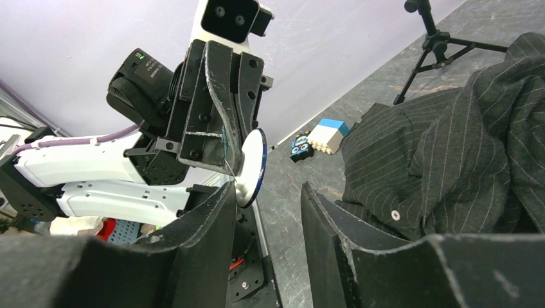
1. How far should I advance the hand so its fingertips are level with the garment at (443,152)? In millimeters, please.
Looks like 73 millimeters.
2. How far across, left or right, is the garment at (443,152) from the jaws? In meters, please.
Roughly 0.15 meters to the right.
